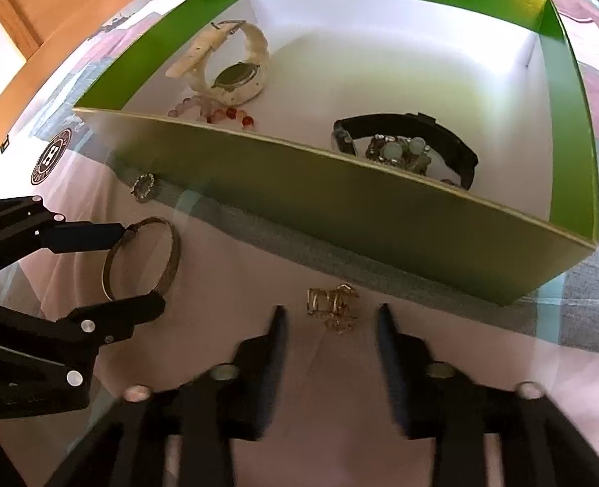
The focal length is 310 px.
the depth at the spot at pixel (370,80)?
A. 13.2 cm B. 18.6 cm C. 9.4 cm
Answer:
B.
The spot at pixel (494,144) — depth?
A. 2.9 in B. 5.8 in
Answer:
B.
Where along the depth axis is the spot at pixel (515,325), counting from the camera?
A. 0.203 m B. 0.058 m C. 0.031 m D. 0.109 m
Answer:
D.
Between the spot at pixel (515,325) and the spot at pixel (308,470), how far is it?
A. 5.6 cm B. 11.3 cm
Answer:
B.
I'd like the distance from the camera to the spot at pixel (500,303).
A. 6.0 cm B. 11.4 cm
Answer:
B.
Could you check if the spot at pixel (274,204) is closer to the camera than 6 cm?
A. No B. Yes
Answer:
A.
